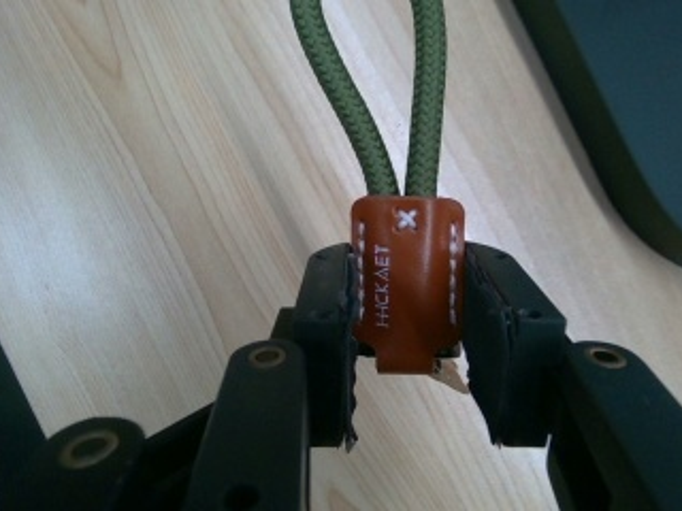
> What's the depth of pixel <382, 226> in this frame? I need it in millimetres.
It's 89 millimetres away.
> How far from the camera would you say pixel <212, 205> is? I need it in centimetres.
That's 21.6 centimetres.
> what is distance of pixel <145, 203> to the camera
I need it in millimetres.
Looks like 216 millimetres.
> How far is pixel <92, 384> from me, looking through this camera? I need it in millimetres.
I'd estimate 213 millimetres.
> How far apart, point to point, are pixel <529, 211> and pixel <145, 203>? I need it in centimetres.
About 17.7 centimetres, straight-line.
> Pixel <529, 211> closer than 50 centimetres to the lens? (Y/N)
Y
